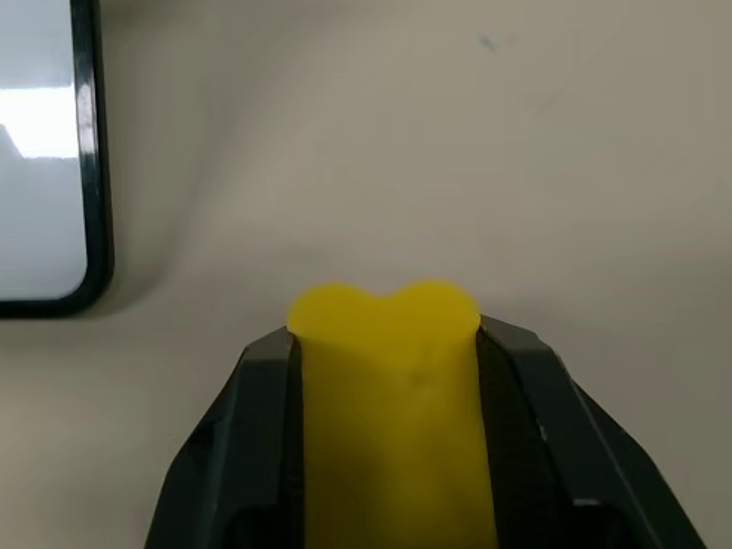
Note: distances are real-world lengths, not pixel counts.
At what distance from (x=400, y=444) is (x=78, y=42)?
0.311 feet

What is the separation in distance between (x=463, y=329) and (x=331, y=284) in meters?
0.022

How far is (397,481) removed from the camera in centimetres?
8.4

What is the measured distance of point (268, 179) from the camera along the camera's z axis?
5.17 inches

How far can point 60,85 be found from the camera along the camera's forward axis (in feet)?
0.363

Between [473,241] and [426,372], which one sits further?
[473,241]

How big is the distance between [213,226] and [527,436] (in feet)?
0.275

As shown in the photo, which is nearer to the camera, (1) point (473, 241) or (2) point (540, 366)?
(2) point (540, 366)

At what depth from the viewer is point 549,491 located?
0.210 ft

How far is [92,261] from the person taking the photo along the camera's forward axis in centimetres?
11.6

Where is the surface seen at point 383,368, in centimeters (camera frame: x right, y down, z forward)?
(0.2, 1.4, 8.8)

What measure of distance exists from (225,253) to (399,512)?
6.9 centimetres

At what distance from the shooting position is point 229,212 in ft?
0.422

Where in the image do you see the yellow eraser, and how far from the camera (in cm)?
(387, 426), 8.6 cm

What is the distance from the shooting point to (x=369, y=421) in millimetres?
86

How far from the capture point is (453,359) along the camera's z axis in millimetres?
89

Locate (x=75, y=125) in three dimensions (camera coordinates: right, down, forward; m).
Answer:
(-0.057, -0.029, 0.112)
